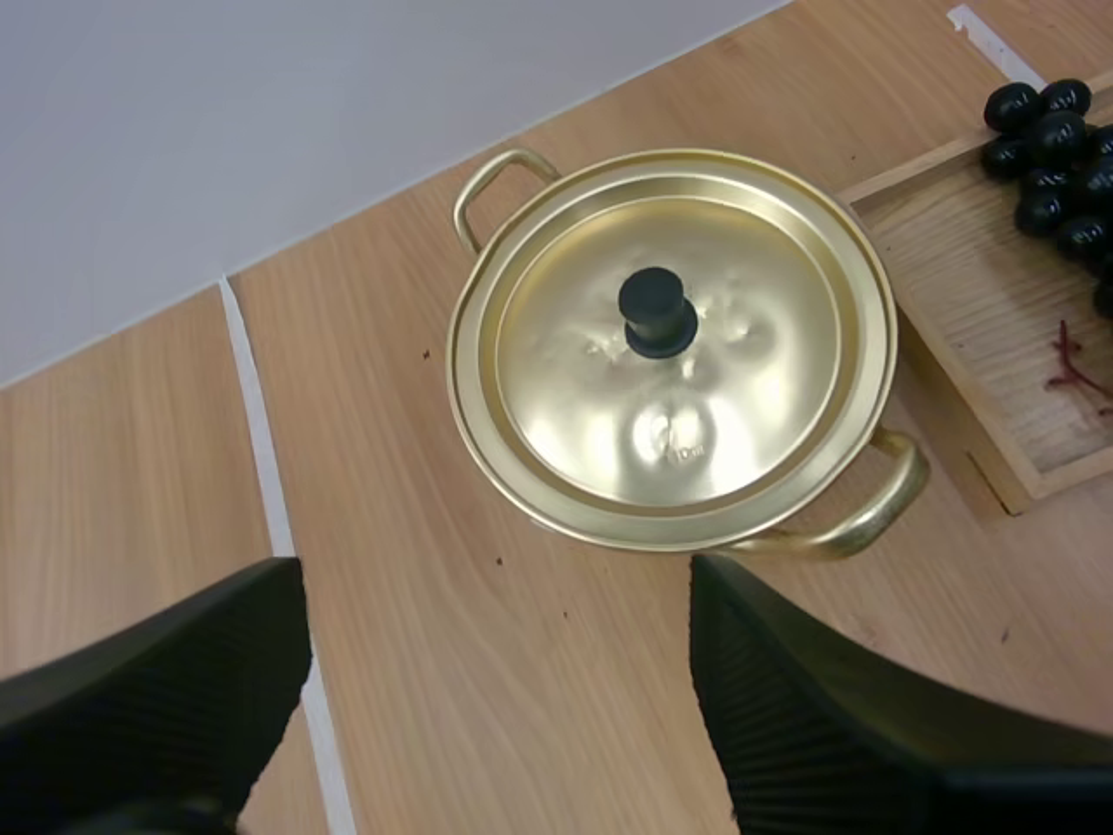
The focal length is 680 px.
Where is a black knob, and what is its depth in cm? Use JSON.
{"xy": [663, 320], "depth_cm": 23.3}
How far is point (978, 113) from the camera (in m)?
0.343
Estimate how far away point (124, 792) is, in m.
0.069
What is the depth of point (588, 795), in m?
0.274
